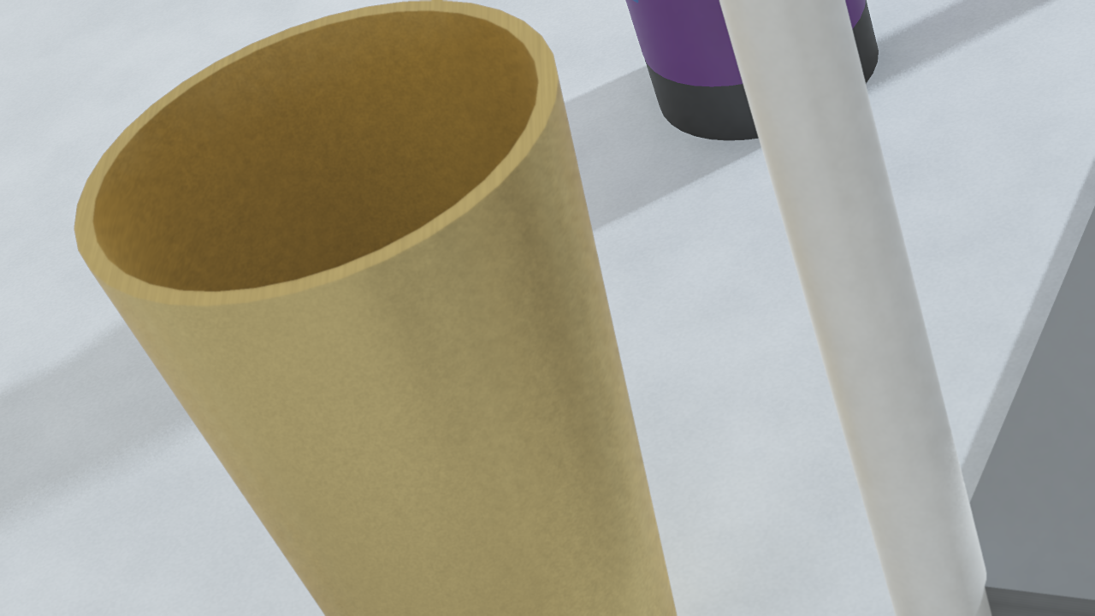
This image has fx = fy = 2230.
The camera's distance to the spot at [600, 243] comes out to 48.8 centimeters.
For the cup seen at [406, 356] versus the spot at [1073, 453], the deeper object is the spot at [1073, 453].
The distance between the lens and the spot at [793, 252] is 31.8 centimeters.
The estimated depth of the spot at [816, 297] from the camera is 31.9 centimeters.
